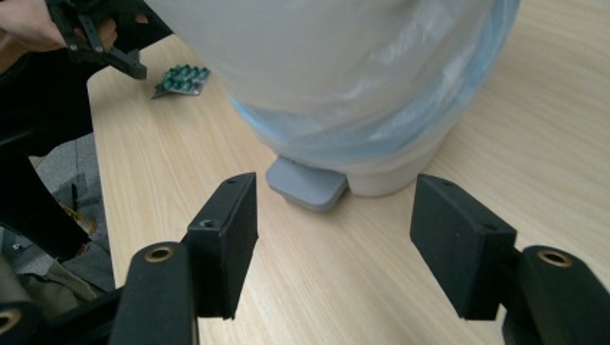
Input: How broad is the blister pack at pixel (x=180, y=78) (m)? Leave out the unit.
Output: 0.063
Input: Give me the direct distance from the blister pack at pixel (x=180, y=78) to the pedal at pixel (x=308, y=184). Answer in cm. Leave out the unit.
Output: 28.2
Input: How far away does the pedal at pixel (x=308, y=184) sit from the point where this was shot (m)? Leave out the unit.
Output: 0.256
